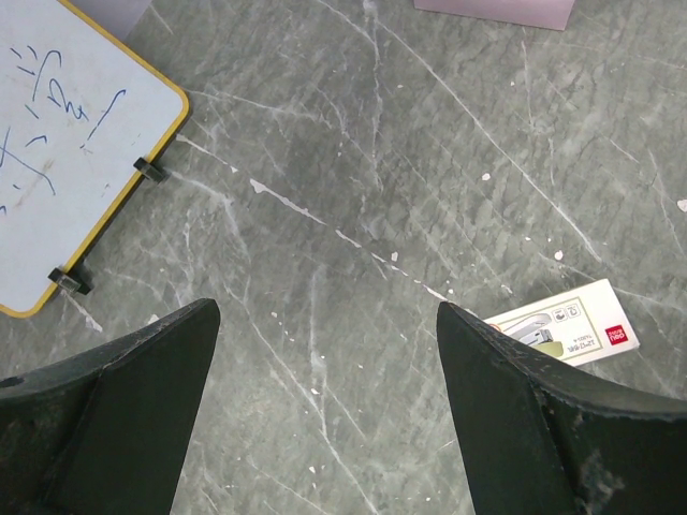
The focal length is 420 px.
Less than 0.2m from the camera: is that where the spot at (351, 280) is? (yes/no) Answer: no
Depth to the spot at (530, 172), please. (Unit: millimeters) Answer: roughly 380mm
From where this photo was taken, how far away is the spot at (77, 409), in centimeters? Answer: roughly 7.4cm
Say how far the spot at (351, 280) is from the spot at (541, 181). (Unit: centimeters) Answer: roughly 19.4cm
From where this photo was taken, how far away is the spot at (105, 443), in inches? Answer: roughly 3.2in
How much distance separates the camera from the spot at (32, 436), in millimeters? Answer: roughly 63mm
